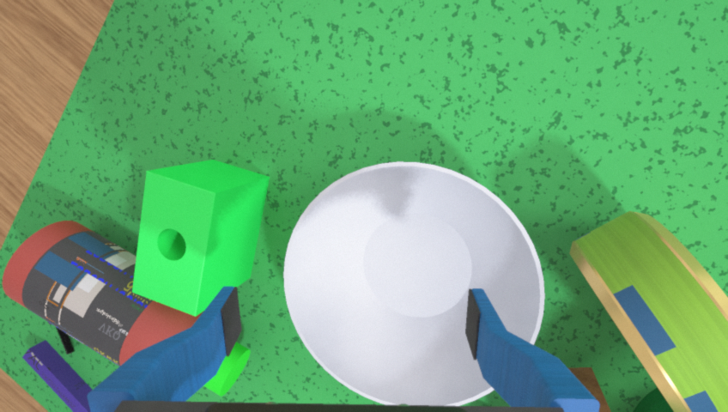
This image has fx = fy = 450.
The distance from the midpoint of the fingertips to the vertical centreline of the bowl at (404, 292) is 1.7 cm.
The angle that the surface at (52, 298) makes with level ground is 9 deg.
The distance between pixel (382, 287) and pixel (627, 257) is 13.2 cm.
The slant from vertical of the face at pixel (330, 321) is 38 deg.
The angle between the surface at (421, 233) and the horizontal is 0 deg.
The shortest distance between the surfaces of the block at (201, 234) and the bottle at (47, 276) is 0.7 cm.
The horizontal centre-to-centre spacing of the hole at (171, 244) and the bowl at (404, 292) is 11.9 cm.
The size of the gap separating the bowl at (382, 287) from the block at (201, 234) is 3.6 cm.
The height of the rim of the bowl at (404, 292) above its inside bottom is 3.9 cm.
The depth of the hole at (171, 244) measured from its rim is 1.8 cm.
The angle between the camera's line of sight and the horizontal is 72 deg.
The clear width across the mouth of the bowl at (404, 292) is 12.4 cm.
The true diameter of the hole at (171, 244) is 1.7 cm.
